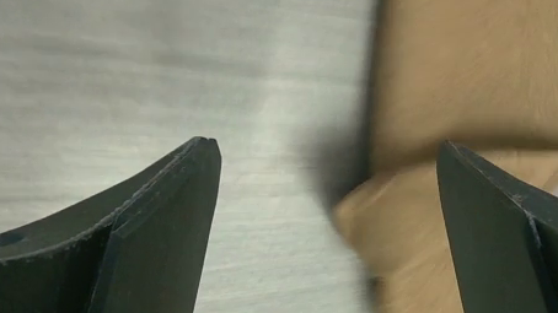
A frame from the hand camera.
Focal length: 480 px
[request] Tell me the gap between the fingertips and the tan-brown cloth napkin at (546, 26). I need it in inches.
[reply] 10.5 inches
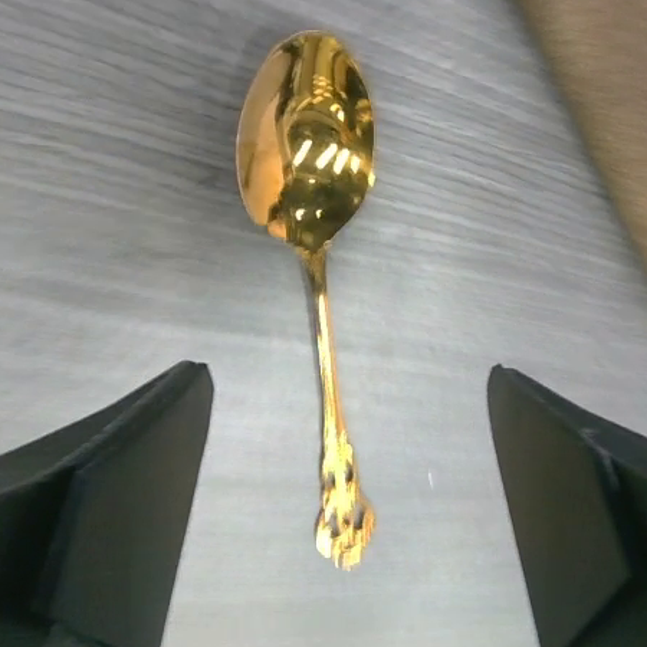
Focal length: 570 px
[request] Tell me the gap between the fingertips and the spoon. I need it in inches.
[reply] 2.4 inches
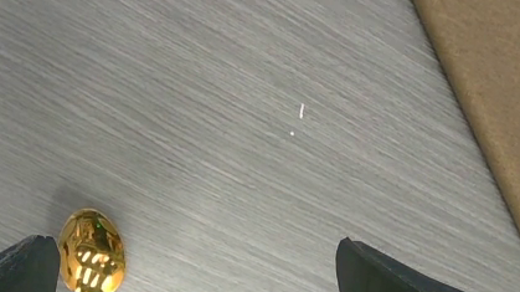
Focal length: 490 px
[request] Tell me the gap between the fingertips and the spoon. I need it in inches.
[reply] 5.9 inches
